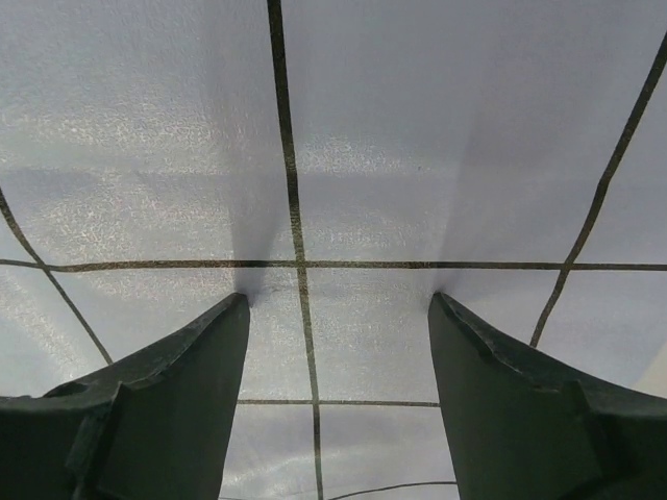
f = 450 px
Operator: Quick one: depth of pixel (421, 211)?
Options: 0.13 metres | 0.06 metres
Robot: 0.13 metres
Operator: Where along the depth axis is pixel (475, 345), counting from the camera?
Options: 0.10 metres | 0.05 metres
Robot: 0.10 metres
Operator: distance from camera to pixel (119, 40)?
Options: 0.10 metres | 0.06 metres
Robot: 0.10 metres
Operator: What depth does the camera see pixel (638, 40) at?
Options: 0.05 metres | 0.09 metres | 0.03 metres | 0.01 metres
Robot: 0.09 metres
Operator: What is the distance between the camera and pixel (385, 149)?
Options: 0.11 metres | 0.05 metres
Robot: 0.11 metres
